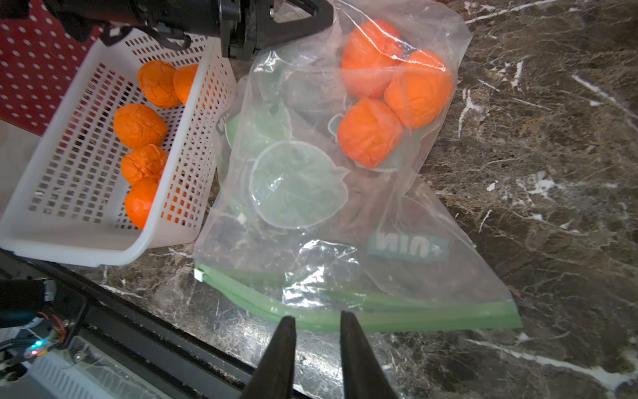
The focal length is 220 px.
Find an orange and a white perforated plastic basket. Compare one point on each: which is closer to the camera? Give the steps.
Orange: pixel (417, 94), depth: about 21.2 cm
White perforated plastic basket: pixel (65, 222), depth: about 33.4 cm
Compare the depths: 21.2 < 33.4
Answer: orange
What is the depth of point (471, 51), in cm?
31.4
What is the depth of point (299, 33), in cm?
19.8
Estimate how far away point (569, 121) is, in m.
0.25
